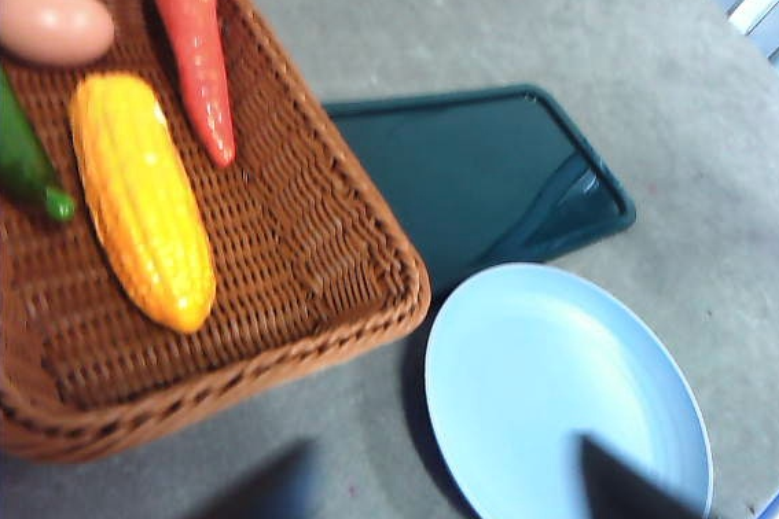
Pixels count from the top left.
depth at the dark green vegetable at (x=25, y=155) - 28.8 cm.
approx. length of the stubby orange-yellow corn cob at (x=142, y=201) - 13.5 cm.
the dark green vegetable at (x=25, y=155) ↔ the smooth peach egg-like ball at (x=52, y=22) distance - 8.7 cm.
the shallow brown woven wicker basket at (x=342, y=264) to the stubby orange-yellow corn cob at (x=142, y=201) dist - 10.2 cm.
